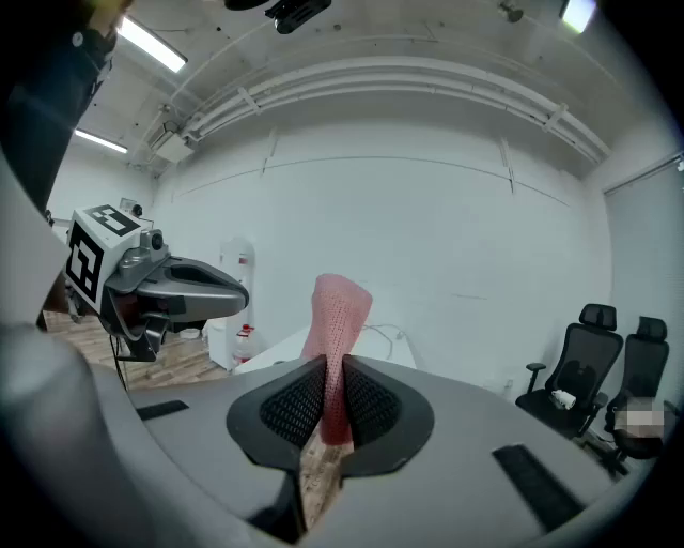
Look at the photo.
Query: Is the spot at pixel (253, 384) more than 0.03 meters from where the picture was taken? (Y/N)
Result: Y
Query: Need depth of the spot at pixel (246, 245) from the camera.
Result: It's 1.47 meters away.
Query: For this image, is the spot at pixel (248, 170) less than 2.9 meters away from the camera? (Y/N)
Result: Y
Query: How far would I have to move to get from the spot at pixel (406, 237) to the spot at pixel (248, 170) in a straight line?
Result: It comes to 1.97 meters.
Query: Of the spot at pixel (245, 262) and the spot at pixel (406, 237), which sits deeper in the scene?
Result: The spot at pixel (245, 262) is more distant.
